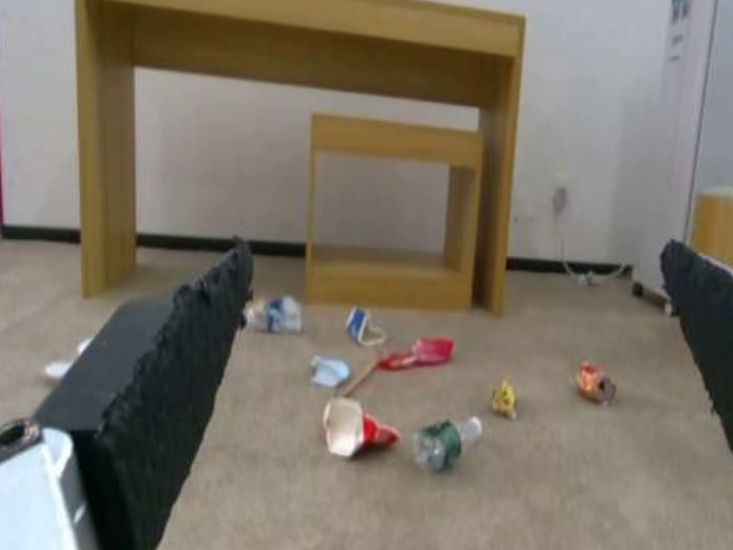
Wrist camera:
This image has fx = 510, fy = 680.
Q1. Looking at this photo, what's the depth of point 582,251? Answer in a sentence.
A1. Point 582,251 sits about 2.38 metres away.

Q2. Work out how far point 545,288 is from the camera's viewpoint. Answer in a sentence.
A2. The camera is 2.13 metres from point 545,288.

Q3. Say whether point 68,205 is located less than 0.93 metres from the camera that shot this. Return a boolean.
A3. False

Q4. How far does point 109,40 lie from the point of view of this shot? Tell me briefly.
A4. 1.66 metres.

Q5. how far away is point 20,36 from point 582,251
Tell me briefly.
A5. Looks like 2.50 metres.

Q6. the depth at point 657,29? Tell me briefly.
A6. Estimated at 2.24 metres.

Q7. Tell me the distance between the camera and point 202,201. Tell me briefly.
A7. Depth: 2.22 metres.

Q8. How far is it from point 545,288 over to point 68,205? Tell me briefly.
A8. ~2.01 metres

